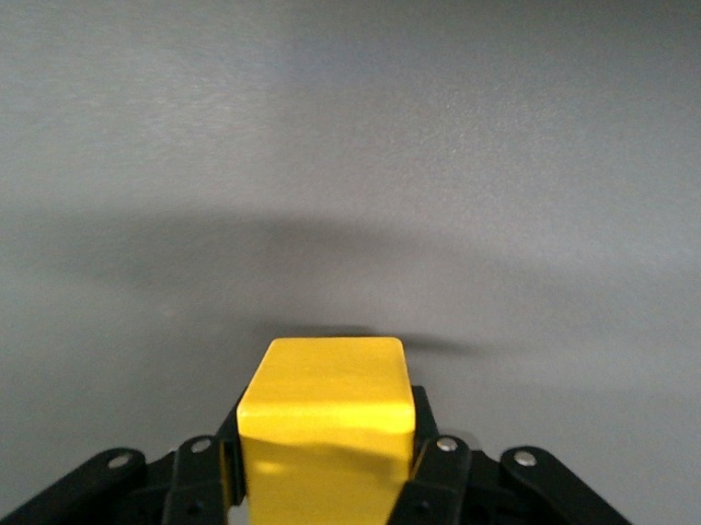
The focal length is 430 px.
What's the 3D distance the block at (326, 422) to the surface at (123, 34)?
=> 16.7 cm
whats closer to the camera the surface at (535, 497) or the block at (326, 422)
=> the surface at (535, 497)
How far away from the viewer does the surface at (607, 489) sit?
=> 20.9 cm
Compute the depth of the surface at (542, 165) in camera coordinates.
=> 17.7 cm
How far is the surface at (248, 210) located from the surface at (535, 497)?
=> 14.3 cm
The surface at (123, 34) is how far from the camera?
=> 16.7 cm
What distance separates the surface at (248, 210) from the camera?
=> 18.1 cm
